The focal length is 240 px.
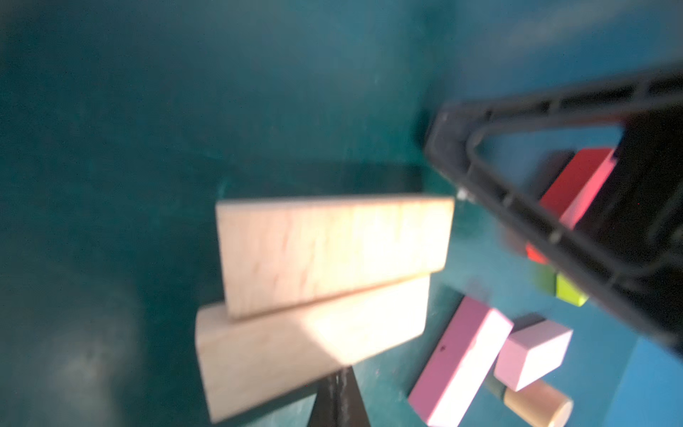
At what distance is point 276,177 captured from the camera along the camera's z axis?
69mm

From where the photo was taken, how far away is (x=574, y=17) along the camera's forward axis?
0.368 ft

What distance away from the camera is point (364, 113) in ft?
0.251

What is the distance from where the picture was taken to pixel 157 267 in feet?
0.200

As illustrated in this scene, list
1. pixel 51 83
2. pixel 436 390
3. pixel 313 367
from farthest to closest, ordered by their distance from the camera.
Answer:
pixel 436 390 → pixel 313 367 → pixel 51 83

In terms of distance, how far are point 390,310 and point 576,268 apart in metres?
0.052

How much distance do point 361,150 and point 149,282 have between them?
6.9 centimetres

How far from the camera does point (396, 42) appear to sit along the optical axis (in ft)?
0.248

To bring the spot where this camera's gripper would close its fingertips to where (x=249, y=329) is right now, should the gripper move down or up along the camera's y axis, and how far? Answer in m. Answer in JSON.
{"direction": "up", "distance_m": 0.027}

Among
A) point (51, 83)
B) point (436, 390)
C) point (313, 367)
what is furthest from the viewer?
point (436, 390)

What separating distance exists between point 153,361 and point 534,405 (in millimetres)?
222

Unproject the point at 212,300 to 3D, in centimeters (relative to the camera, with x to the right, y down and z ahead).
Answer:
(-3.6, 1.9, 6.9)

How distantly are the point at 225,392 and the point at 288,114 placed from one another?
2.79 inches

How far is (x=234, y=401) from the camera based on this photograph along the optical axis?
64 mm

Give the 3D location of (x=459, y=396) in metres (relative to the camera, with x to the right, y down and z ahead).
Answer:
(0.061, 0.077, 0.119)

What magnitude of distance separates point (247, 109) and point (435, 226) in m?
0.064

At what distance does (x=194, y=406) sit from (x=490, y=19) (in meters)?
0.162

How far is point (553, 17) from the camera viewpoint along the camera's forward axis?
0.348ft

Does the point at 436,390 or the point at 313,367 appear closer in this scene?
the point at 313,367

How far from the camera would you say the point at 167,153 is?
0.056 meters

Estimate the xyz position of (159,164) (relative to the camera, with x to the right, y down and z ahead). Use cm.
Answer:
(-4.2, -1.5, 5.6)

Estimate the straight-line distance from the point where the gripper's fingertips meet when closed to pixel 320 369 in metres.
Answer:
0.024

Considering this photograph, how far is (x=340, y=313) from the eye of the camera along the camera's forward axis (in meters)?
0.072

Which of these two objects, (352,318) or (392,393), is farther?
(392,393)

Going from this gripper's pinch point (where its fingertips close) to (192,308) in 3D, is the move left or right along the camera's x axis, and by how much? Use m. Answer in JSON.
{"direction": "left", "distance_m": 0.040}

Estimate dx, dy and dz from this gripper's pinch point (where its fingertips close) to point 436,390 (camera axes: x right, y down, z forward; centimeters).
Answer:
(4.8, 2.1, 2.1)

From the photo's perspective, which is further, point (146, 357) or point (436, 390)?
point (436, 390)
